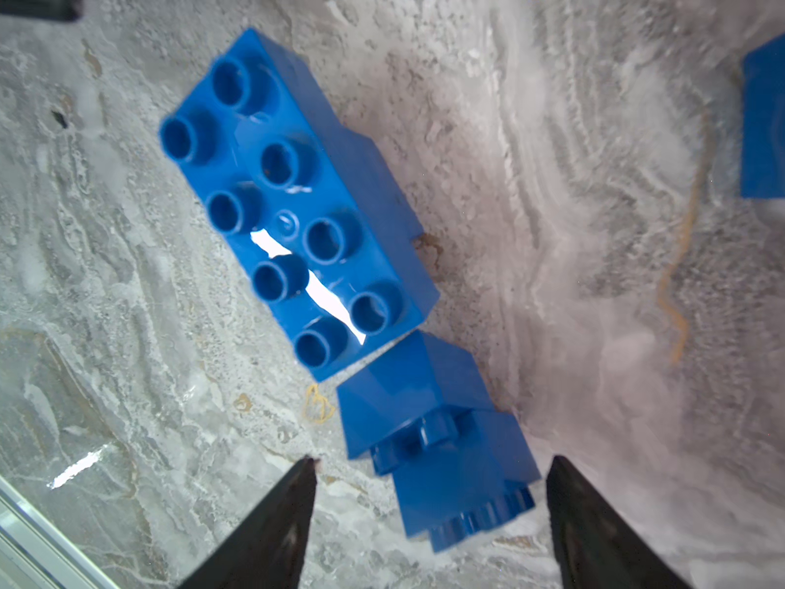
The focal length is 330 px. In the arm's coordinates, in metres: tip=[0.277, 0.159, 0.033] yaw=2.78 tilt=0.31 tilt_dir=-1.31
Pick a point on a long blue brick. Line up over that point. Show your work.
Long blue brick: at (292, 204)
Spot straight below the gripper: (428, 476)
Error right in the picture ≈ -0.026 m
Error up in the picture ≈ 0.071 m
Picture right, in the arm's axes = (cos(yaw), sin(yaw)) = (cos(2.78), sin(2.78)) = (-0.935, 0.354)
Picture up, in the arm's axes = (-sin(yaw), cos(yaw)) = (-0.354, -0.935)
Move = error right × picture right + error up × picture up = -0.026 × (-0.935, 0.354) + 0.071 × (-0.354, -0.935) = (-0.001, -0.076) m
New position = tip + move = (0.277, 0.159) + (-0.001, -0.076) = (0.276, 0.083) m
Distance to move = √((-0.001)² + (-0.076)²) = 0.076 m
Already lined up (within 0.02 m)? 0.076 ≥ 0.02, so no
